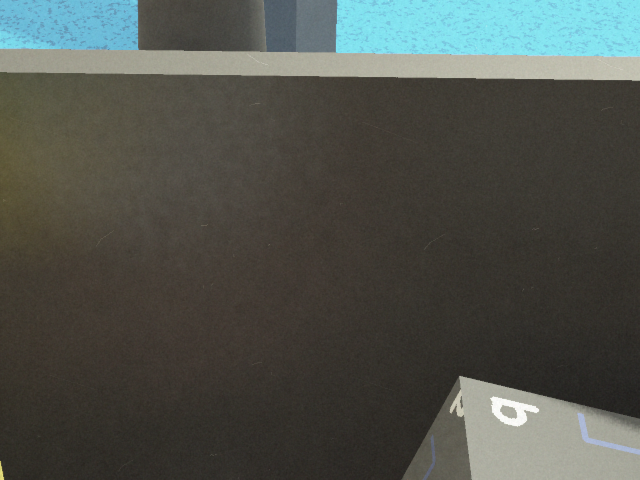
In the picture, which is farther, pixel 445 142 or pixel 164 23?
pixel 164 23

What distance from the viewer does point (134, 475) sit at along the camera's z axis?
0.343 meters

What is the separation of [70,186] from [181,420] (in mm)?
70

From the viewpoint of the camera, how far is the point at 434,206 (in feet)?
0.962

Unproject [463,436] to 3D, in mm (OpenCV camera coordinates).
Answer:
(27, 37, 266)

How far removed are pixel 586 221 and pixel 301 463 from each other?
9.5 centimetres

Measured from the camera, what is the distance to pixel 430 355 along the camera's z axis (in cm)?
31.9

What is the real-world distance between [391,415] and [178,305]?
59 millimetres

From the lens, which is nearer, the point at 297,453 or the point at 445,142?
the point at 445,142

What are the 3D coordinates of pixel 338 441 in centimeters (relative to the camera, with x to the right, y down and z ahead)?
(0.4, 4.8, 33.6)

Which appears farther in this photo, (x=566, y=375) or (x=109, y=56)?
(x=566, y=375)

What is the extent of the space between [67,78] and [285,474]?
119mm

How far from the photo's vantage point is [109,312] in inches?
12.22

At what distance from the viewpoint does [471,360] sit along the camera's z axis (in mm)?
320

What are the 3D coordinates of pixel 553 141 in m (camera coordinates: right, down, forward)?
(0.047, -0.020, 0.283)

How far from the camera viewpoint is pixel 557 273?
30.5 centimetres

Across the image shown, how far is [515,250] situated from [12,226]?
10.6 centimetres

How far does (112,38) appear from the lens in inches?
77.56

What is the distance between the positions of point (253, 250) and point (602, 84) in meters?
0.080

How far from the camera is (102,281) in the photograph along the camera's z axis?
30.5 cm

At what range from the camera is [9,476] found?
34.3 cm
